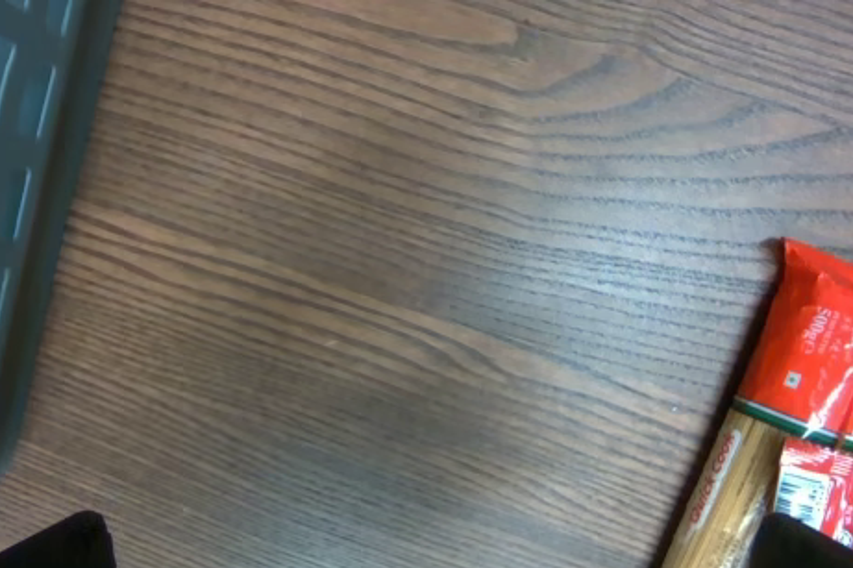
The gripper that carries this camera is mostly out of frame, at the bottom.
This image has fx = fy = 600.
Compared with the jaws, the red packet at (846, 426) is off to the right.
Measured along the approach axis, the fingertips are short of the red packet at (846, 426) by 10.6 cm.
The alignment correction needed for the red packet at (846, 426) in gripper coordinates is 15.2 cm to the right and 5.0 cm down.
